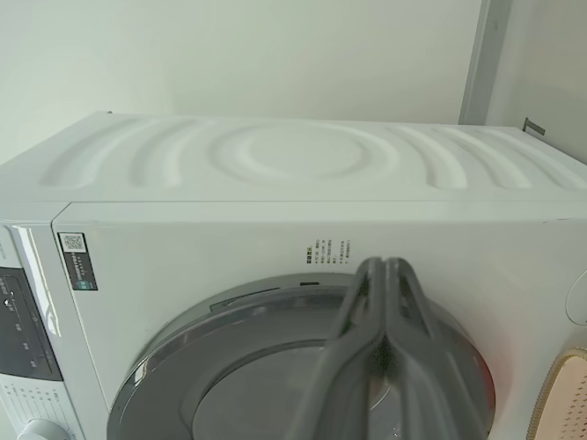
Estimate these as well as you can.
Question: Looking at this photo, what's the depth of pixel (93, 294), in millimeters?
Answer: 459 millimeters

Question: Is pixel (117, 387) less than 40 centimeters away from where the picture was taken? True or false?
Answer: false

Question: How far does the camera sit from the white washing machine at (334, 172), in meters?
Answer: 0.537 meters

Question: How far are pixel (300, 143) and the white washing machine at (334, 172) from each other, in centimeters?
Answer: 11.4 centimeters

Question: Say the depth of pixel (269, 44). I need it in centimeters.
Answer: 90.9 centimeters

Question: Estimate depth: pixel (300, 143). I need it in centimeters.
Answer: 63.2 centimeters

